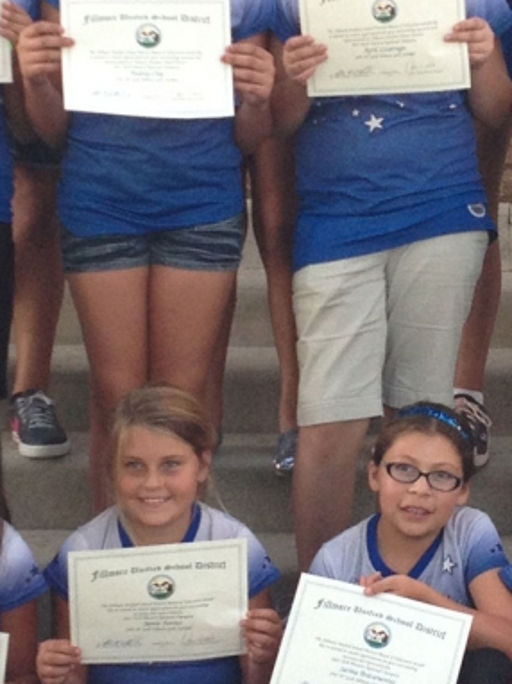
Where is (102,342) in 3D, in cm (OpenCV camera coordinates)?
(-32, 0, 341)

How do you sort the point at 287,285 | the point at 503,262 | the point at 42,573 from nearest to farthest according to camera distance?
the point at 42,573, the point at 287,285, the point at 503,262

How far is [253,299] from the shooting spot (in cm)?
459

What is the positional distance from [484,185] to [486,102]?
1.34ft

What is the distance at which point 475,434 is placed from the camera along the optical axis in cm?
372

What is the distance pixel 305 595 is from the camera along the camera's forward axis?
2905 millimetres

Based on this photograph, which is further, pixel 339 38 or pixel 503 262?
pixel 503 262

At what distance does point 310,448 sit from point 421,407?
1.16 feet

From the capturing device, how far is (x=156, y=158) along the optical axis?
335 cm

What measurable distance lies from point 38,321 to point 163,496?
1032 millimetres

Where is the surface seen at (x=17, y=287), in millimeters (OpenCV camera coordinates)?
(-589, -135, 4007)

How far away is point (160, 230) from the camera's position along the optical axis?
133 inches

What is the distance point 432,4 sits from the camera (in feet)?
10.7

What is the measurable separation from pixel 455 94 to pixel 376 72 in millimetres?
207

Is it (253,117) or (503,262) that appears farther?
(503,262)

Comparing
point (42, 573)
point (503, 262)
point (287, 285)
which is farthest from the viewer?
point (503, 262)

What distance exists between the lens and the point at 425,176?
334 centimetres

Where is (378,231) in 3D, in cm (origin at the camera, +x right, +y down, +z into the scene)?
(25, -23, 332)

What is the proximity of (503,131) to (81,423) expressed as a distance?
4.36 ft

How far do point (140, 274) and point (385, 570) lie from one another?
0.83 m

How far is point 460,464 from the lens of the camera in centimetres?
302

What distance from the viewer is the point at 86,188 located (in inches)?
133

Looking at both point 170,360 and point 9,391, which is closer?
point 170,360
